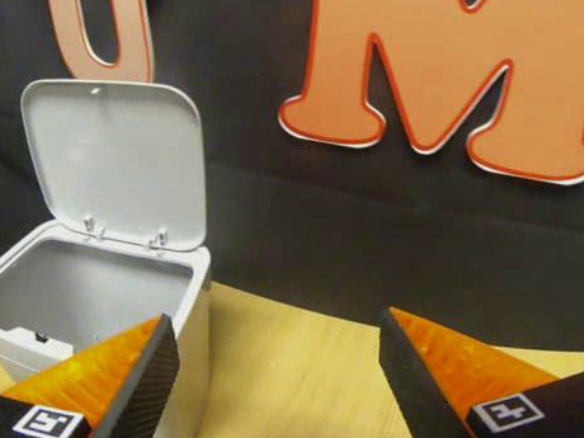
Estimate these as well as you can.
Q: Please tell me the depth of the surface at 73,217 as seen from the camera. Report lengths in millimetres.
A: That's 409 millimetres.
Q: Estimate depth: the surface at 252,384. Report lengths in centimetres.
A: 58.1 centimetres from the camera.
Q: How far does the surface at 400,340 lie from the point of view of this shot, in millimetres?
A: Its depth is about 126 millimetres.
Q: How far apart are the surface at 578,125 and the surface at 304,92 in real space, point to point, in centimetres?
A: It's about 29.4 centimetres.
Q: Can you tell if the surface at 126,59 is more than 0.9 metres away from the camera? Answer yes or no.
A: No.
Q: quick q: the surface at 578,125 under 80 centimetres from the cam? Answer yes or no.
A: Yes.
